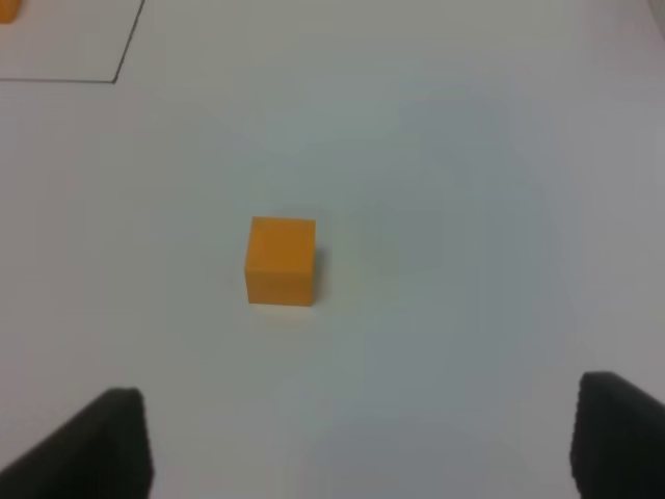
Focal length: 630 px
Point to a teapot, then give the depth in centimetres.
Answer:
I can't answer that: there isn't a teapot in the photo.
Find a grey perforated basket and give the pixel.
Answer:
There isn't a grey perforated basket in this view.
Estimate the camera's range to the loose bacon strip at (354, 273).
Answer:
This image doesn't seem to have a loose bacon strip in it.
